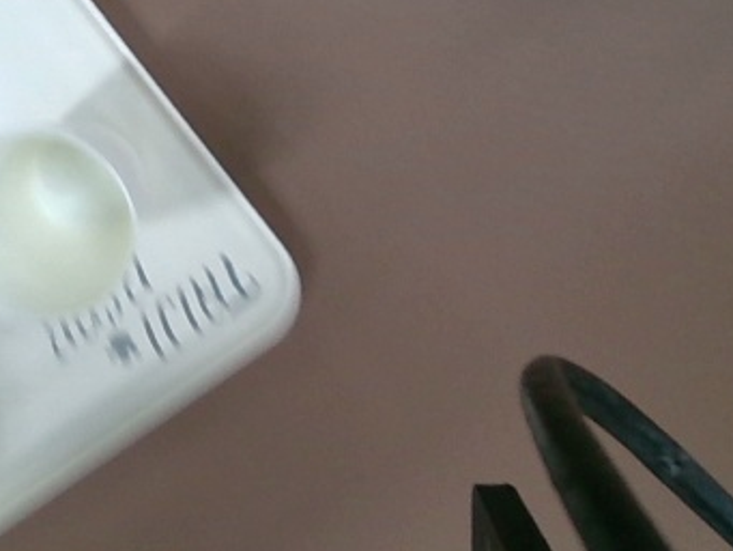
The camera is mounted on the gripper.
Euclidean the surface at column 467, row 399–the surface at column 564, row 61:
6.8 in.
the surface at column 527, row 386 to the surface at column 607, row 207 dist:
11.8 in.
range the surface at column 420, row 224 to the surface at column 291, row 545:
7.4 in.
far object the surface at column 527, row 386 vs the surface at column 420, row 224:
The surface at column 420, row 224.
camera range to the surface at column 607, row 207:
16.0 in.
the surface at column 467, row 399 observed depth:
17.1 in.
